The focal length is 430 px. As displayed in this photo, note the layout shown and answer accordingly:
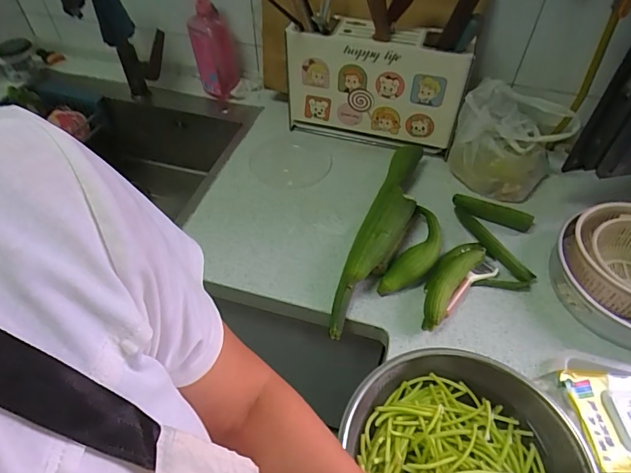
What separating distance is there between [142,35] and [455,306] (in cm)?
95.8

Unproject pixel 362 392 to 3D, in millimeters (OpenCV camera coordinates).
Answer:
(54, 178, 490)

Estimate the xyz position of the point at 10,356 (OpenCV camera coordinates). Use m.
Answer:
(-0.117, 0.046, 0.165)

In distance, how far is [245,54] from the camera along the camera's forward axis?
1.062 metres

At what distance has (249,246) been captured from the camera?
780mm

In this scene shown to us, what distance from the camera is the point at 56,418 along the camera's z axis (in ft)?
0.585

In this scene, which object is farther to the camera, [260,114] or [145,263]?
[260,114]

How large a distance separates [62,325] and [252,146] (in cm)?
80.4

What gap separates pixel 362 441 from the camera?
0.495m

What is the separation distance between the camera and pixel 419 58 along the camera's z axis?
2.489 ft

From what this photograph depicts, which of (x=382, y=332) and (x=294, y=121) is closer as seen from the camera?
(x=382, y=332)

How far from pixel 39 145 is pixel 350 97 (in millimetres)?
741

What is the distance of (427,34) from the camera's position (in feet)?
2.679

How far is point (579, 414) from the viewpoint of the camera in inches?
19.07

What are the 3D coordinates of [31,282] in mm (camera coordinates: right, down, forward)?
(-121, 19, 182)

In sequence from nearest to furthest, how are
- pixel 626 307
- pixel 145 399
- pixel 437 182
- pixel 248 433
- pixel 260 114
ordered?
pixel 145 399 < pixel 248 433 < pixel 626 307 < pixel 437 182 < pixel 260 114

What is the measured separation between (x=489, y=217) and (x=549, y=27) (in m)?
0.386

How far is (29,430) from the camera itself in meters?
0.171

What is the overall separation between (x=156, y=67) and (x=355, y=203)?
61.2 cm

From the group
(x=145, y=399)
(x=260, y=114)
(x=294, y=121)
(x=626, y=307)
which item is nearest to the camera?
(x=145, y=399)

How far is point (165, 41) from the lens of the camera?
1063mm

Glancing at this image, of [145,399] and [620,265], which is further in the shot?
[620,265]

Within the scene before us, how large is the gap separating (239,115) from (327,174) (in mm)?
324
